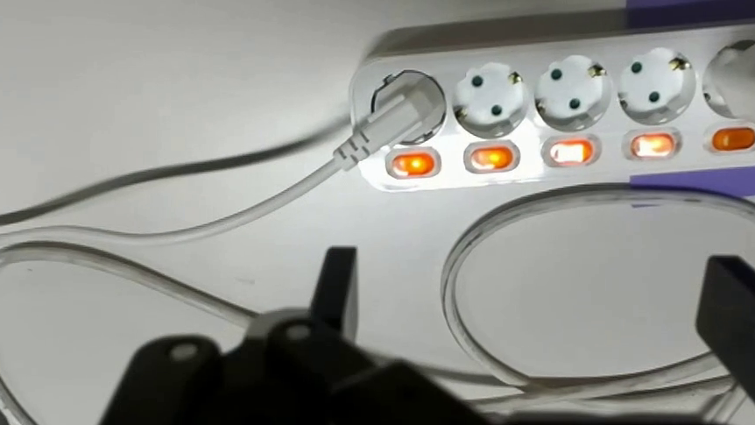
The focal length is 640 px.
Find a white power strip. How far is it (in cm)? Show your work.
Position in the image: (621, 80)
Edges: (654, 32), (666, 173)
Size in pixels = √((666 − 654)² + (173 − 32)²) = 142 px
True size ≈ 7.4 cm
Depth = focal length × true size ÷ size in pixels = 640 × 7.4 ÷ 142 = 33.4 cm
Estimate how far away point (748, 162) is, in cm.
34.0
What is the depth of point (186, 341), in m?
0.109
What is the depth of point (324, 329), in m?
0.116
